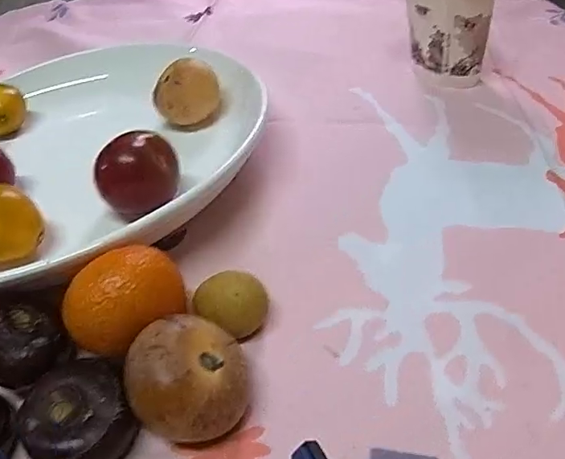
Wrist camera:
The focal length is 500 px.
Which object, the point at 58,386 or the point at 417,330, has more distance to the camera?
The point at 417,330.
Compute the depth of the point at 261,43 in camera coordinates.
396 millimetres.
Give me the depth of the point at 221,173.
205 millimetres.
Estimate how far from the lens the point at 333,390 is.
165 millimetres.
